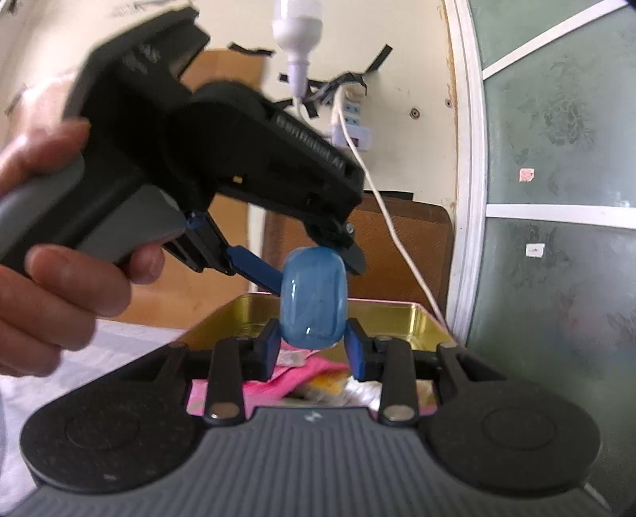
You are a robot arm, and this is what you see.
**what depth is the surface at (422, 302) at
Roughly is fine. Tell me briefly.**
The surface at (422, 302) is at a depth of 54 centimetres.

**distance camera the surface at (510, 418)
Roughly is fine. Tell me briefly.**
Seen from the camera, the surface at (510, 418) lies at a depth of 5 centimetres.

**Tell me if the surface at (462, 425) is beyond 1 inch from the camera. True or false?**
true

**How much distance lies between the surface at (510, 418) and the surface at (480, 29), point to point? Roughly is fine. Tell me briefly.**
The surface at (480, 29) lies at a distance from the surface at (510, 418) of about 68 centimetres.

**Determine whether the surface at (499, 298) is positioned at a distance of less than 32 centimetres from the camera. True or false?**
false

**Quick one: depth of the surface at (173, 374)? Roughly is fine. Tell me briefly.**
From the lens, the surface at (173, 374) is about 7 centimetres away.

